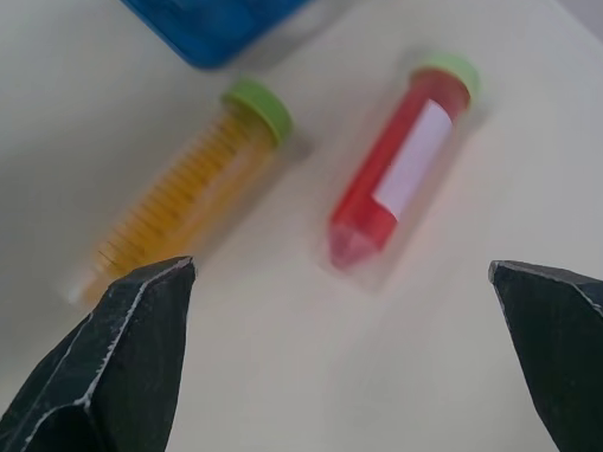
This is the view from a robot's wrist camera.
Question: What distance separates the spot at pixel (450, 116) from the camera, in centimetres? Leave out the unit.
Answer: 24.4

Question: Say the depth of the spot at pixel (156, 193). I need it in centimetres. Leave out the unit.
Answer: 20.8

Question: depth of the spot at pixel (159, 187)
I need it in centimetres. Leave out the unit.
Answer: 20.9

Question: the depth at the spot at pixel (168, 213), in centimetres? Leave out the unit.
Answer: 20.5

Question: What's the depth to the spot at pixel (136, 359), in centimetres? Leave out the unit.
Answer: 6.9

Question: Tell me how far it is between the spot at pixel (136, 359) and the spot at pixel (156, 193). I need it in centimetres. Leave out the unit.
Answer: 14.8

Question: Give me the range from the camera to the spot at pixel (82, 405). I need it in centimetres. Leave out the unit.
Answer: 5.7

